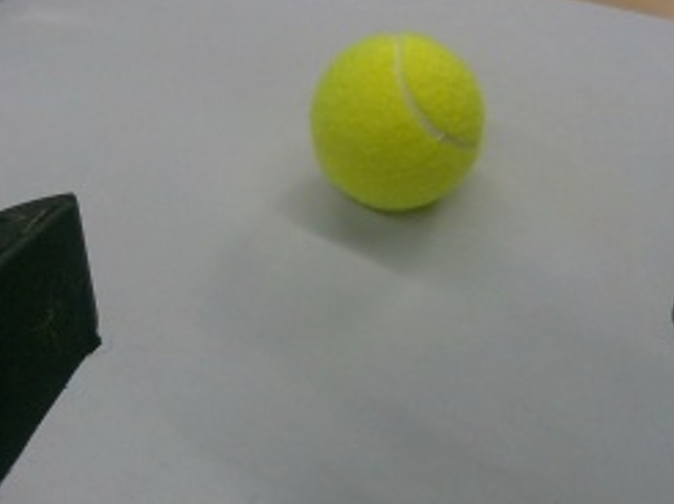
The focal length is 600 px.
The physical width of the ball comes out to 6cm.
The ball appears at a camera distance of 20cm.
